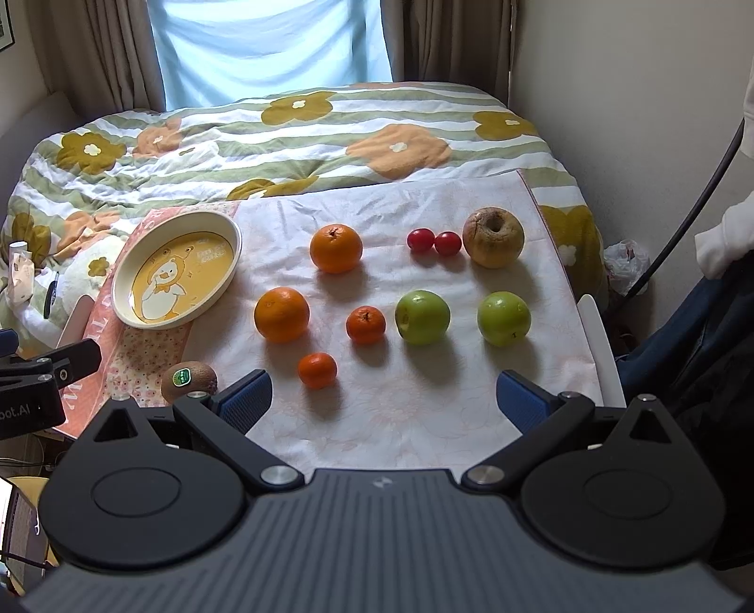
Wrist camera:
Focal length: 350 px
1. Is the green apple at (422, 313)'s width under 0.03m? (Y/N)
N.
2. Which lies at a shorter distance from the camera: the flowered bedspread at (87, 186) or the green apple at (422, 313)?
The green apple.
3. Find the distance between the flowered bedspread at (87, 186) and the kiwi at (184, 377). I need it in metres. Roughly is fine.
Approximately 1.11m.
